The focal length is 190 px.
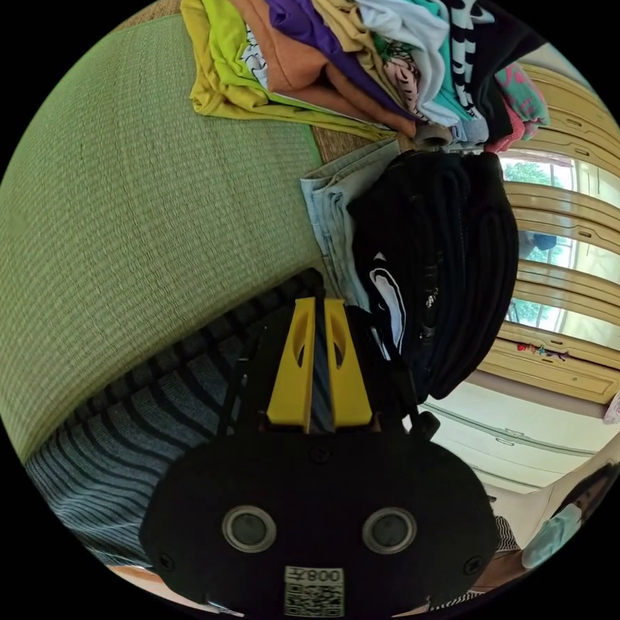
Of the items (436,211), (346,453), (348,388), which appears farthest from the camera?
(436,211)

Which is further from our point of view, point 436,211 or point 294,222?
point 294,222

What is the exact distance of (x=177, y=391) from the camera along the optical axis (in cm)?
12.8

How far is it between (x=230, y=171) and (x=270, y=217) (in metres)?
0.063

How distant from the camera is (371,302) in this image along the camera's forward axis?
0.813 feet

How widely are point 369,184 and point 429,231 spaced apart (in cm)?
8.6

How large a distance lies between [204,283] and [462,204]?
0.774 feet

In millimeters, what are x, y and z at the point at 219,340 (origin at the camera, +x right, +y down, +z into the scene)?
(-75, 25, 152)

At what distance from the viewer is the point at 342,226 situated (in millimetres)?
193

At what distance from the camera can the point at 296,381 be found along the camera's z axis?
2.95 inches

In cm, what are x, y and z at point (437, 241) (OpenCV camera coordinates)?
(11.5, -6.2, 14.6)

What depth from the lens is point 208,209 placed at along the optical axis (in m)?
0.146

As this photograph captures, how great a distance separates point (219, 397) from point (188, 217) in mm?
158

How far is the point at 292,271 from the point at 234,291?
0.228 ft

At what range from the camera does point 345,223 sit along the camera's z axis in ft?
0.612

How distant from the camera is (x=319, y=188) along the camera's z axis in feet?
0.608

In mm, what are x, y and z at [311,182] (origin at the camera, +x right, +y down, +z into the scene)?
(0, -136, 181)

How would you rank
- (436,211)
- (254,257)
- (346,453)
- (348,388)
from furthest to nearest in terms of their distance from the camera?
1. (254,257)
2. (436,211)
3. (348,388)
4. (346,453)

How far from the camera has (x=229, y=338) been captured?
6.13 inches

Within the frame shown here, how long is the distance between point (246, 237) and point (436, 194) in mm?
176

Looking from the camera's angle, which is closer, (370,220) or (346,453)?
(346,453)

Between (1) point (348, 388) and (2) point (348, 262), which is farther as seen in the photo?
(2) point (348, 262)

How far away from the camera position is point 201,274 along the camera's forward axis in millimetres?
156
